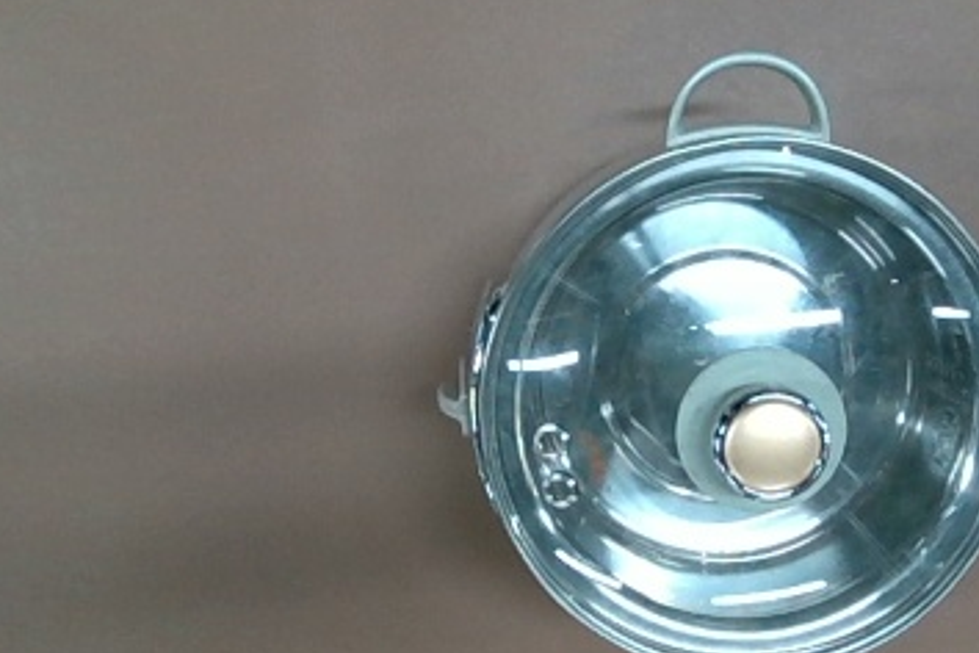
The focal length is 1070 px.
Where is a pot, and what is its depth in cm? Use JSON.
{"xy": [739, 399], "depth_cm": 42.6}
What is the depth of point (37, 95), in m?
0.570
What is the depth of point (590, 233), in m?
0.489
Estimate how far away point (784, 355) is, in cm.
44.4
